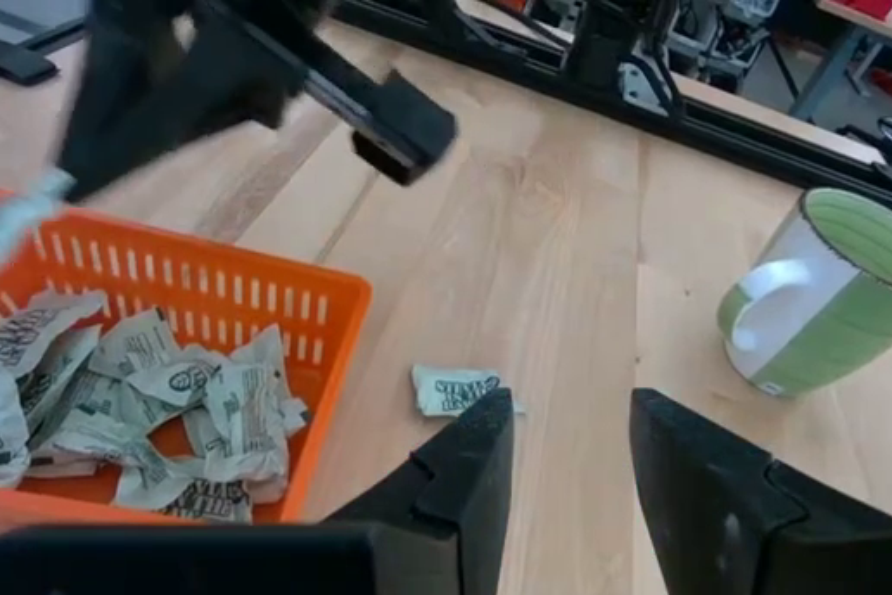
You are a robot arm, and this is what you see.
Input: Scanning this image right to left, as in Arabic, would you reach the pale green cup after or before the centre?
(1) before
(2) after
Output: 1
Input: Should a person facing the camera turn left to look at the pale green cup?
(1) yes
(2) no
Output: 1
